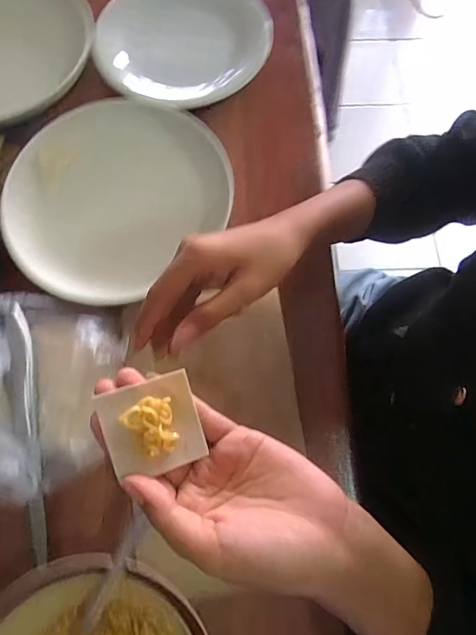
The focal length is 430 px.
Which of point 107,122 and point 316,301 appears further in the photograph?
point 316,301

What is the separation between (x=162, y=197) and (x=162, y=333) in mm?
190

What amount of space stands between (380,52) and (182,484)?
1772mm

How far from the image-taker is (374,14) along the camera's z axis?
6.028 feet

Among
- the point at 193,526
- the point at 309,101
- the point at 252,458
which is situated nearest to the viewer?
the point at 193,526

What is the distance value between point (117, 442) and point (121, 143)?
0.32 metres

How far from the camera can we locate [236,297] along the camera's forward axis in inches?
10.75

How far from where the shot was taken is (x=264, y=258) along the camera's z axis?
0.922 feet

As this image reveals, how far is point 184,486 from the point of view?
232 millimetres

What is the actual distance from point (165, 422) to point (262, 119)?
357mm

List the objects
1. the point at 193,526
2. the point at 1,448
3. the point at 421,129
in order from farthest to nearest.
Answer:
the point at 421,129
the point at 1,448
the point at 193,526

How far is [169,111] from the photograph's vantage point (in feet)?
1.43

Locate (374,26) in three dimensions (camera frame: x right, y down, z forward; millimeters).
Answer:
(637, -1355, 1914)

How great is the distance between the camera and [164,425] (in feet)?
0.75

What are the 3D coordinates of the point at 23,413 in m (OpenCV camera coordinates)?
(-0.173, 0.076, 0.352)

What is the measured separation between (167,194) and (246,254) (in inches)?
7.66

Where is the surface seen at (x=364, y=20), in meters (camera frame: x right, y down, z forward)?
(0.574, -1.346, 1.857)

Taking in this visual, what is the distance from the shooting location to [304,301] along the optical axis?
489 mm

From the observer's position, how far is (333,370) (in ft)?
1.58

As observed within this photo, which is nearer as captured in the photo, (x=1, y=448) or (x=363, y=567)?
(x=363, y=567)

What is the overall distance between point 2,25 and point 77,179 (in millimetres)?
255

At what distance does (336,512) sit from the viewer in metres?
0.22

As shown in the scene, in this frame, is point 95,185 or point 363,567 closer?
point 363,567
